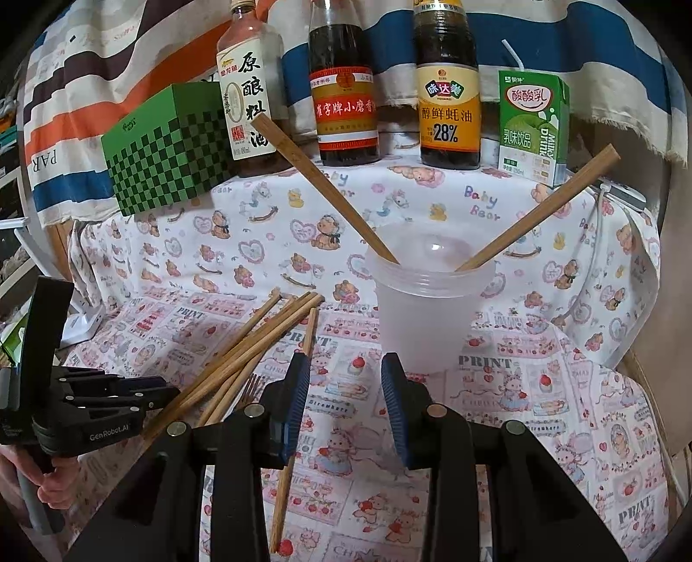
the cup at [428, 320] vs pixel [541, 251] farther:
Pixel [541, 251].
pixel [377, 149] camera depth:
24 cm.
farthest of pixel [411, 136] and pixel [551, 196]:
Pixel [411, 136].
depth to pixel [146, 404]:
15 cm.
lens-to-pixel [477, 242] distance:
22 cm.
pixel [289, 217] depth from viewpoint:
25 cm.
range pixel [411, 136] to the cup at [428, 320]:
23 cm.
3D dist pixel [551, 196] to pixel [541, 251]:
15 cm.
